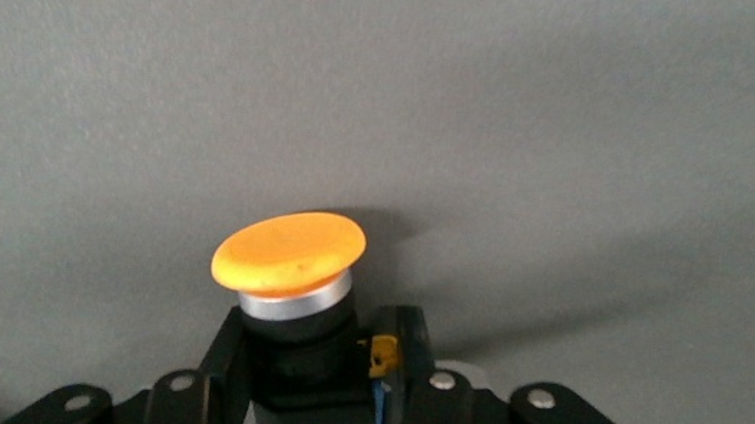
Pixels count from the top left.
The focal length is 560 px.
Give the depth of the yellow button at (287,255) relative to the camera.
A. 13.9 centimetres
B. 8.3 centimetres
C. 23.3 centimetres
A. 13.9 centimetres
